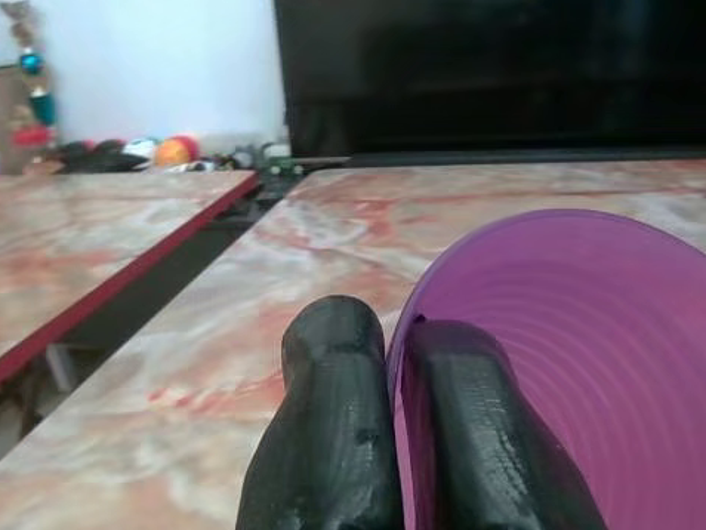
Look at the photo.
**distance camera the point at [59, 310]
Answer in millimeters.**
I'd say 526 mm.

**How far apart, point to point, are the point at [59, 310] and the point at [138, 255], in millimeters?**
Looks like 128 mm.

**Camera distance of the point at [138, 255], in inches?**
Estimated at 25.2 in.

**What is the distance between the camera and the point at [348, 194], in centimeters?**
I'd say 79.8 cm.

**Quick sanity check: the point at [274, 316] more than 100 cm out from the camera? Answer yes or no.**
no

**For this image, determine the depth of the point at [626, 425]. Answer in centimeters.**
It's 12.9 cm away.

